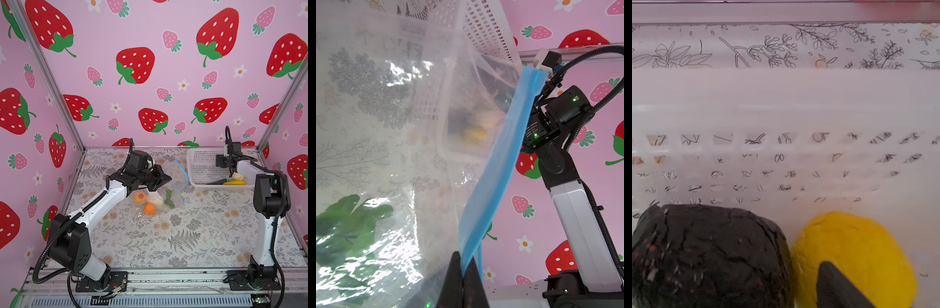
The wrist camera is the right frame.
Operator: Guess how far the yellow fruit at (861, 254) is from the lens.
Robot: It's 12.4 cm away.
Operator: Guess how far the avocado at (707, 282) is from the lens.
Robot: It's 9.5 cm away.
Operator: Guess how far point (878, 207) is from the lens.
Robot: It's 15.4 cm away.
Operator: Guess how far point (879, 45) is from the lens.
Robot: It's 23.2 cm away.
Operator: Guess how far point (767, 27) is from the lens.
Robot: It's 20.7 cm away.
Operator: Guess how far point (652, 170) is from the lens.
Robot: It's 9.5 cm away.
